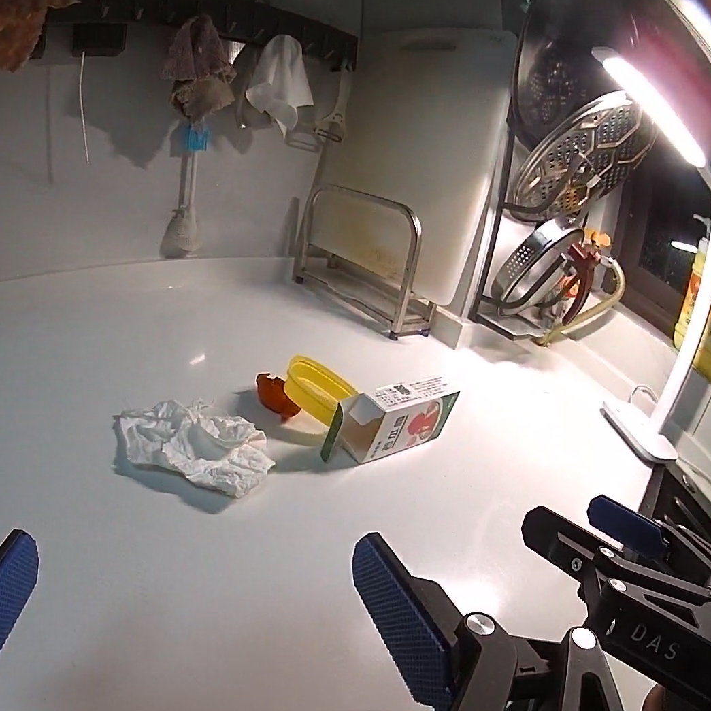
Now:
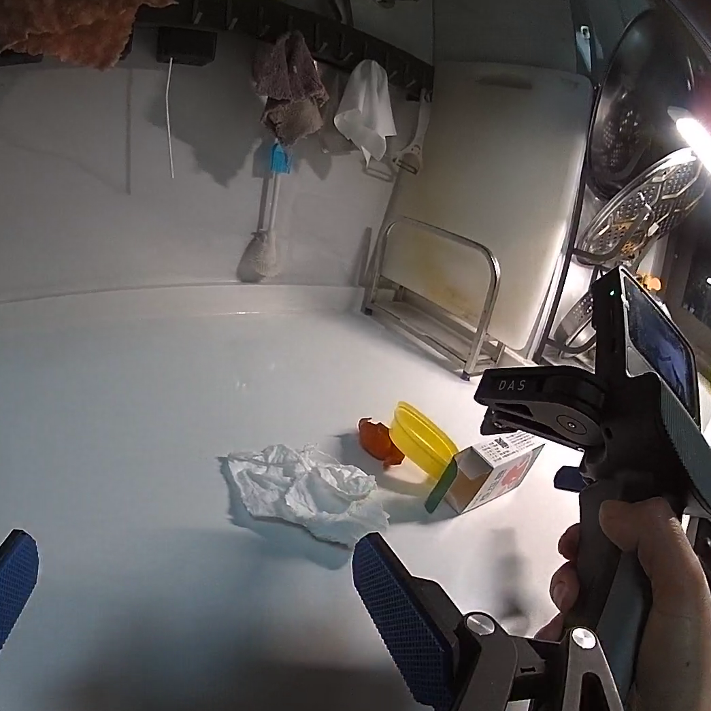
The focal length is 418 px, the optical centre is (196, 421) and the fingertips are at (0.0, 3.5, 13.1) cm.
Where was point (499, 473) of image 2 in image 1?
[397, 419]
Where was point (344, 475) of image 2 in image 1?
[227, 424]
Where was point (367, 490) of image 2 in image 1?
[244, 437]
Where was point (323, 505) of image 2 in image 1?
[203, 453]
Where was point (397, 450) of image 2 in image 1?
[290, 401]
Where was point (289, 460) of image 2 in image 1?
[177, 414]
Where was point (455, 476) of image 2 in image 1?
[342, 421]
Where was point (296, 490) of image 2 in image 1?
[176, 440]
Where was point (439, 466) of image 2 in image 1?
[330, 413]
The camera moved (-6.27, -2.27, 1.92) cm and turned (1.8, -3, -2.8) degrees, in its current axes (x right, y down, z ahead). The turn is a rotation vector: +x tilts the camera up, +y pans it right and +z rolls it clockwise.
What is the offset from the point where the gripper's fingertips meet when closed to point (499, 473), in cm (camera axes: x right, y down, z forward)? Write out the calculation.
Same point in image 1: (397, 419)
Lens distortion: too large to triangulate
Depth by eye ~ 24.0 cm
Right of the camera ~ 21.7 cm
Down from the camera ~ 3.8 cm
From the fingertips = (right, down, depth) - fingertips = (21.7, 3.8, 24.0) - (0.0, 3.5, 13.1) = (21.7, 0.3, 10.9) cm
If I closed now, would that point be between the fingertips? no
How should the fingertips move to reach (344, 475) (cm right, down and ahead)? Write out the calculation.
Same point in image 1: (227, 424)
Lens distortion: too large to triangulate
Depth by eye ~ 26.4 cm
Right of the camera ~ 9.9 cm
Down from the camera ~ 3.6 cm
From the fingertips = (right, down, depth) - fingertips = (9.9, 3.6, 26.4) - (0.0, 3.5, 13.1) = (9.9, 0.1, 13.3) cm
If I closed now, would that point be between the fingertips? no
